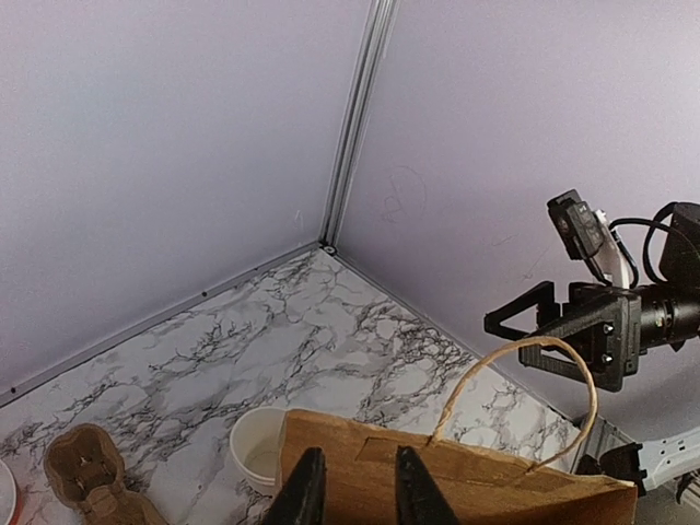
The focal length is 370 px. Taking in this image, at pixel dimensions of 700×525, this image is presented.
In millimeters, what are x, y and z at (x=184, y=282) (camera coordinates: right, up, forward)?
(-318, -24, 632)

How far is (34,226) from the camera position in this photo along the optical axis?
13.99 inches

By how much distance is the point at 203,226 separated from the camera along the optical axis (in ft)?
1.992

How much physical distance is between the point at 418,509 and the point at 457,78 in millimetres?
665

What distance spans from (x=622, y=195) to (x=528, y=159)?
170 millimetres

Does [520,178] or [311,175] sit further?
[311,175]

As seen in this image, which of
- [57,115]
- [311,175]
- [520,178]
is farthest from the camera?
[311,175]

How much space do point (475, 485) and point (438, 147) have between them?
22.89 inches

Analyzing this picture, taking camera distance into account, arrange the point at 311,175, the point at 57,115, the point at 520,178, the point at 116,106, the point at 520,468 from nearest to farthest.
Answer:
the point at 520,468 → the point at 57,115 → the point at 116,106 → the point at 520,178 → the point at 311,175

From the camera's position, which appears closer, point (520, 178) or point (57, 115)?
point (57, 115)

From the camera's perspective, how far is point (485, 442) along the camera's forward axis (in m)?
0.535

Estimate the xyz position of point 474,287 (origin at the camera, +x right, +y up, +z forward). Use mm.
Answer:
(235, -35, 715)

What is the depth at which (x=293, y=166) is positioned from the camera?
70.3 cm

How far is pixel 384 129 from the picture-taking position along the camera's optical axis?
717 mm

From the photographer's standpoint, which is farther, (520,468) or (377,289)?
(377,289)

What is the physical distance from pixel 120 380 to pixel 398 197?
0.623 metres

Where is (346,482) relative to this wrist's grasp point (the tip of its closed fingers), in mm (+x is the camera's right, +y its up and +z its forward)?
(-9, -111, 160)

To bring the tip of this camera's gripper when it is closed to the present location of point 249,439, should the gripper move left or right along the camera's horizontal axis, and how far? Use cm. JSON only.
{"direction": "left", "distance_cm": 11.8}

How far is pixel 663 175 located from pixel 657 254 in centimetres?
12.6

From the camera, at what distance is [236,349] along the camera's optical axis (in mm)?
585

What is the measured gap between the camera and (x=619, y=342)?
0.199 m

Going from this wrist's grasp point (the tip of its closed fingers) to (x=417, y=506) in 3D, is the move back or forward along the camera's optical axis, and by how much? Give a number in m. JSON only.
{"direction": "back", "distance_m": 0.030}

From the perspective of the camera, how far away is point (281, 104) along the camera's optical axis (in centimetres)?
59.0

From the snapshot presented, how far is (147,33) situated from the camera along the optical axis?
347mm

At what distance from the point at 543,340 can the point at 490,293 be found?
19.67 inches

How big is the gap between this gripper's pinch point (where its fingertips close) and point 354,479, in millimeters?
186

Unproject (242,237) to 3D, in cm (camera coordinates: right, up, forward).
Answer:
(-22.4, 6.2, 69.8)
